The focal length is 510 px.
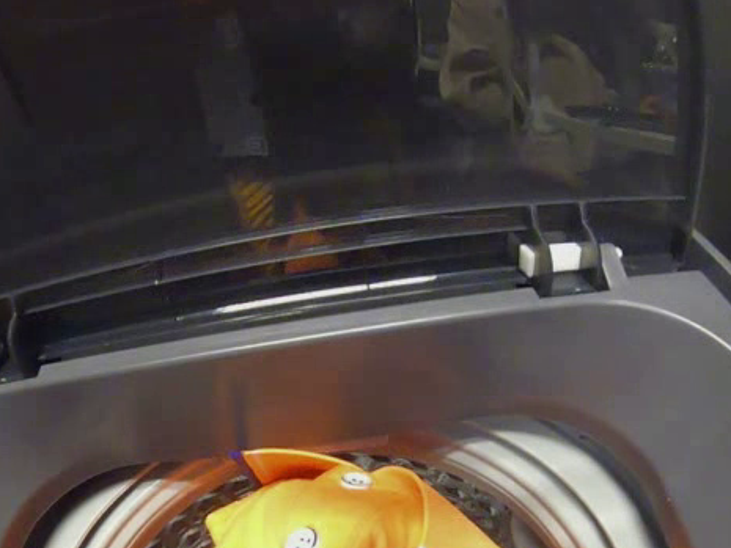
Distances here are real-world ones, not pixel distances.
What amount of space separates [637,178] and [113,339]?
0.235 metres

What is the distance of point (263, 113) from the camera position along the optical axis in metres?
0.174

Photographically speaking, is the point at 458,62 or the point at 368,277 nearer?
the point at 458,62

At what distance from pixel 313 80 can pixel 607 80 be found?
0.108m

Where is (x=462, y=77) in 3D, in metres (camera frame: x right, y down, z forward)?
(0.035, -0.082, 0.171)

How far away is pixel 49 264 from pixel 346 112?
0.139 metres

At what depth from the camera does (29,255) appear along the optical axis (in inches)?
7.31

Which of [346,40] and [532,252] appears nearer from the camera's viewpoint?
[346,40]

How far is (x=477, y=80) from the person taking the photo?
171 mm

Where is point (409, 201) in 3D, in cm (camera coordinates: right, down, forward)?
(1.7, -3.2, 19.6)

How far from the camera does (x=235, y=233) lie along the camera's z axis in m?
0.197

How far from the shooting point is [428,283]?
0.205 m

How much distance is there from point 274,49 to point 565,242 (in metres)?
0.137

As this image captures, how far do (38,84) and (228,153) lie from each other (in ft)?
0.268

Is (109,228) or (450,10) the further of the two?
(109,228)

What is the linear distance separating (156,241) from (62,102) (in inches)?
2.99

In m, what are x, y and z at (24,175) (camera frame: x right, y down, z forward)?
(-0.130, -0.053, 0.168)

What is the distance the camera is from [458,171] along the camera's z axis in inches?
7.49

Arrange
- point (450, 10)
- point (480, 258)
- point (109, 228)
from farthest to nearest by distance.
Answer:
point (480, 258) → point (109, 228) → point (450, 10)

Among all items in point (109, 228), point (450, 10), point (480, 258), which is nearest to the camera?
point (450, 10)

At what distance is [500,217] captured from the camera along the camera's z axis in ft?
0.667

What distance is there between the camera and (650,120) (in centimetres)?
17.9

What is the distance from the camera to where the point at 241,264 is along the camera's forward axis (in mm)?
204
